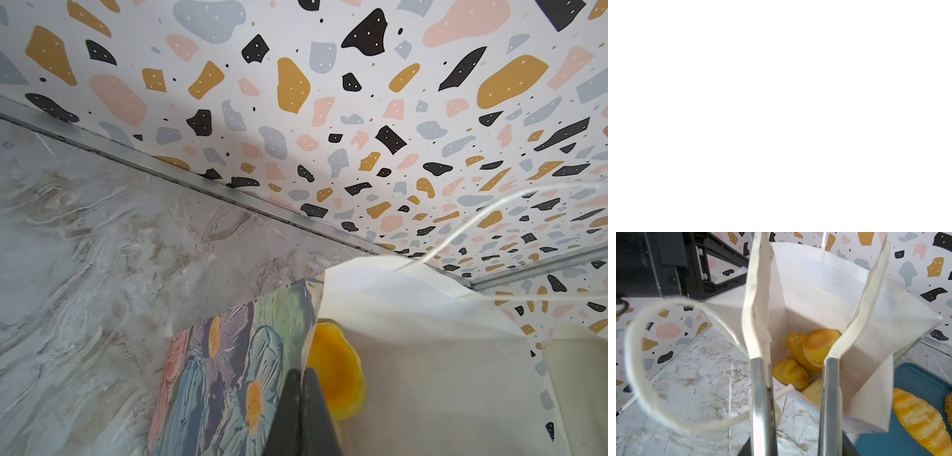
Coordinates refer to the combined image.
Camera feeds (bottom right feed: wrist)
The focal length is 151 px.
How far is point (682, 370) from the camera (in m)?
0.44
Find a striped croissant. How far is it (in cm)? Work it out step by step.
Position in the image: (924, 424)
Edge pixels: (913, 438), (939, 412)
Apparent size = sqrt((939 - 913)^2 + (438 - 412)^2) = 37 px
True size ≈ 6.6 cm
Distance = focal length * true size / apparent size = 151 * 6.6 / 37 = 26.9 cm
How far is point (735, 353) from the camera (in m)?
0.45
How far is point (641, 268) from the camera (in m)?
0.12
